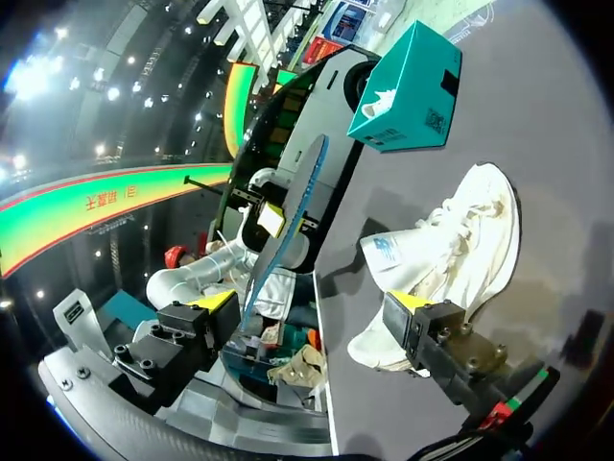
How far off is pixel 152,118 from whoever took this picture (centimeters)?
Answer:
That's 372.1 centimeters.
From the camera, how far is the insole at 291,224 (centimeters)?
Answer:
It's roughly 17.9 centimeters from the lens.
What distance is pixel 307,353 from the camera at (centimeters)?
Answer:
It's about 156.3 centimeters away.
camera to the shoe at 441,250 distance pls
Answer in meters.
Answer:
Depth: 0.162 meters.
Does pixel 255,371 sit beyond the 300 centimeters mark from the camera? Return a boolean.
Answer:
False
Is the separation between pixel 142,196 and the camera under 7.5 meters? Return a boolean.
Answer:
True
